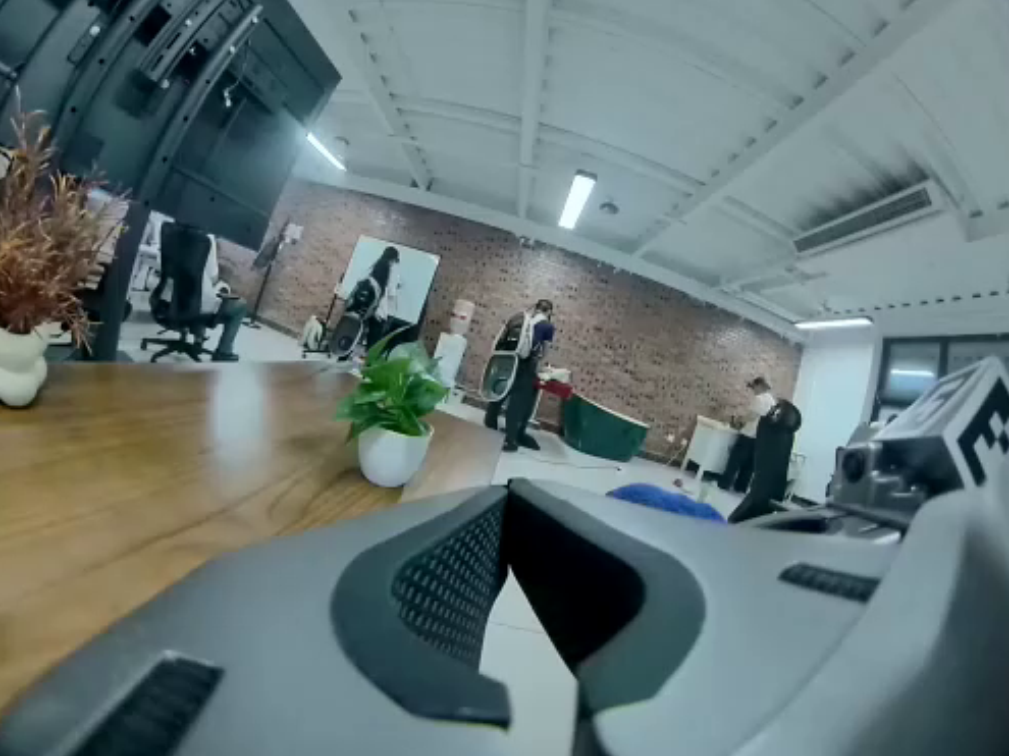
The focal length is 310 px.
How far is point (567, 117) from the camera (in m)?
2.295
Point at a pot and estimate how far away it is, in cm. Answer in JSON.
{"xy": [388, 455], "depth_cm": 36.6}
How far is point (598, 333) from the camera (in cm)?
411.0
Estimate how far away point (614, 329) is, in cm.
412.3
